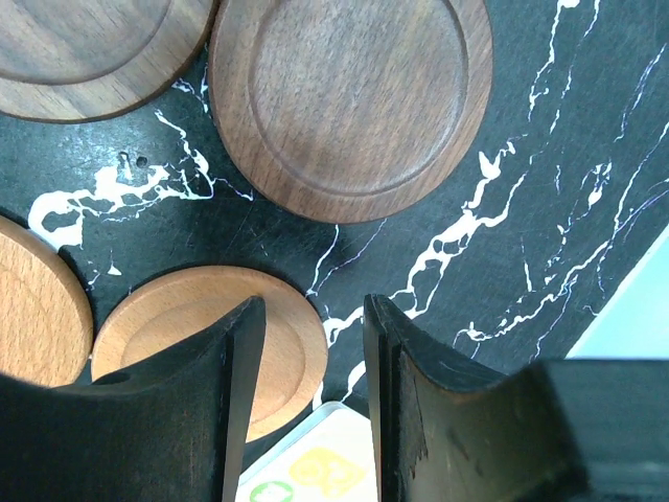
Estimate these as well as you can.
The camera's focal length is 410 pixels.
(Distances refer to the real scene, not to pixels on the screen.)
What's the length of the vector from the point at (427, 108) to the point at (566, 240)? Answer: ~99 millimeters
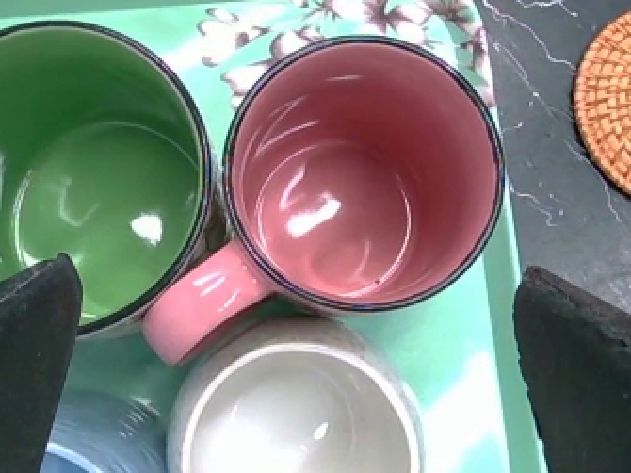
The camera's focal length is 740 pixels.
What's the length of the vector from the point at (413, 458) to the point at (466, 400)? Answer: ~96 millimeters
